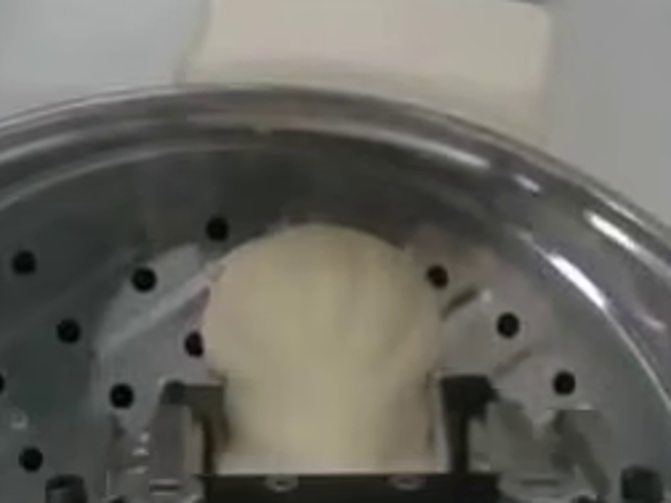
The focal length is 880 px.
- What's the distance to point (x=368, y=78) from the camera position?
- 9.8 inches
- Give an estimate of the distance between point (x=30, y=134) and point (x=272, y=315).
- 3.3 inches
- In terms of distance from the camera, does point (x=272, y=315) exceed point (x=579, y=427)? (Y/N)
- Y
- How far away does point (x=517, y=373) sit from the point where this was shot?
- 10.3 inches
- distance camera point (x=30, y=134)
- 9.3 inches
